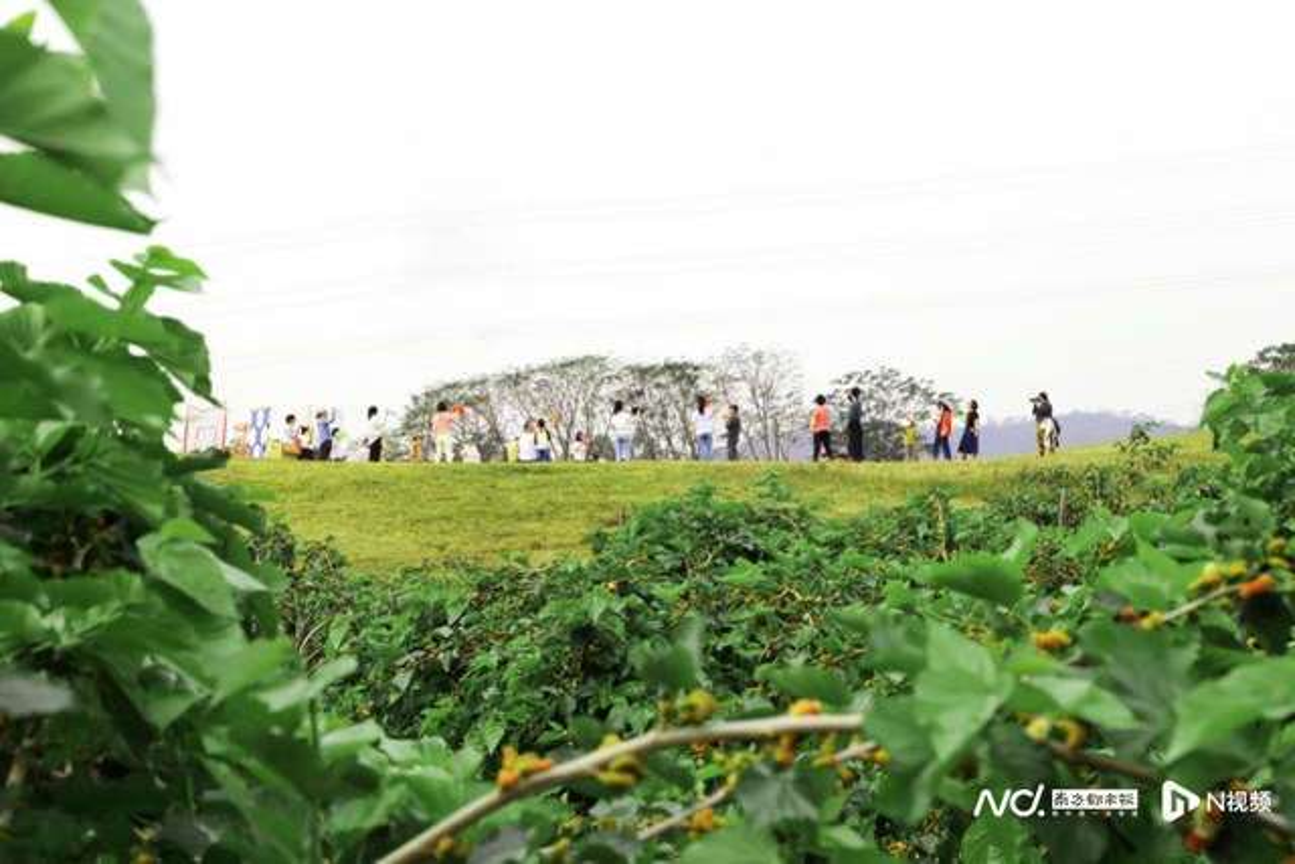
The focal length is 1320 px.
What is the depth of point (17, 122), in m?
0.82
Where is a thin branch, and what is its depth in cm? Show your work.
Position in the image: (727, 796)
Edge pixels: (640, 834), (875, 743)
Size in the image = √((875 - 640)² + (834 - 743)²) = 252 px
Real size ≈ 22.0 cm
Distance from the camera = focal length × real size / size in the image = 1320 × 22.0 / 252 = 115.2 cm
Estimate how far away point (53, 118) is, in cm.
81.4
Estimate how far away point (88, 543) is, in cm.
137.6
